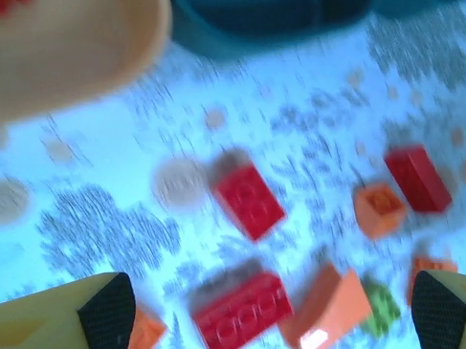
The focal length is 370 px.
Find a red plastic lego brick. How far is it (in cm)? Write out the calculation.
Location: (253, 309)
Edges: (203, 340), (285, 289)
Apparent span = sqrt((285 - 203)**2 + (340 - 289)**2) = 97 px
Real span ~ 6.2 cm
Depth = focal length * real span / apparent span = 370 * 6.2 / 97 = 23.6 cm
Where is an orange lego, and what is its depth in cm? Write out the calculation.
Location: (335, 305)
Edges: (291, 346), (358, 279)
Apparent span = sqrt((358 - 291)**2 + (346 - 279)**2) = 95 px
Real span ~ 6.8 cm
Depth = focal length * real span / apparent span = 370 * 6.8 / 95 = 26.5 cm
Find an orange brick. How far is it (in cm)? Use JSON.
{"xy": [148, 329], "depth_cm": 22.6}
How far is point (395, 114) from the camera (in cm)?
35.4
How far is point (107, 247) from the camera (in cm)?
23.7
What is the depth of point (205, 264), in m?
0.26
